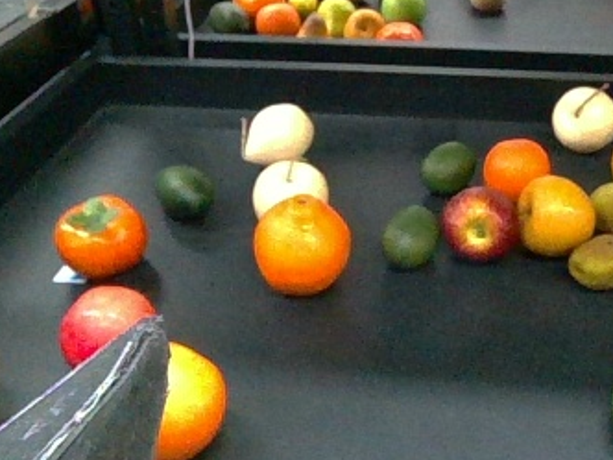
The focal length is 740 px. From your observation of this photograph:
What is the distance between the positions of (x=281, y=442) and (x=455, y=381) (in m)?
0.155

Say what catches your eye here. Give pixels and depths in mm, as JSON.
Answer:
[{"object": "shelf", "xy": [438, 396], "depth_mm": 624}]

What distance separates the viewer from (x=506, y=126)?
3.315 ft

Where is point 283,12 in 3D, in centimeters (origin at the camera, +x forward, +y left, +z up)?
(131.1, 4.0, 39.1)

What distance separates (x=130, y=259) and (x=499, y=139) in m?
0.507

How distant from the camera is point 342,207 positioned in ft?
2.863

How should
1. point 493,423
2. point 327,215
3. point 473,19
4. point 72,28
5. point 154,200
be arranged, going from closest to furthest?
point 493,423, point 327,215, point 154,200, point 72,28, point 473,19

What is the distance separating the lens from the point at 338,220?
740 mm

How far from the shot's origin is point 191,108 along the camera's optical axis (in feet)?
3.685

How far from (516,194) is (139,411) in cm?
77.0

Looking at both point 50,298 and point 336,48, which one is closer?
point 50,298

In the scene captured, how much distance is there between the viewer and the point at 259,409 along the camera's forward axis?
0.632 metres

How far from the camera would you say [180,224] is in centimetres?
86.9

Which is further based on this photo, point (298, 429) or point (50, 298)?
point (50, 298)

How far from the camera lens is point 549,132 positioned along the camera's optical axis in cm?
98.7

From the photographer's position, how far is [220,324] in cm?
72.4

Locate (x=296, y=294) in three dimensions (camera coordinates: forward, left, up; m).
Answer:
(0.744, 0.008, -0.063)

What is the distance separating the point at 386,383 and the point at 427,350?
5.3 centimetres
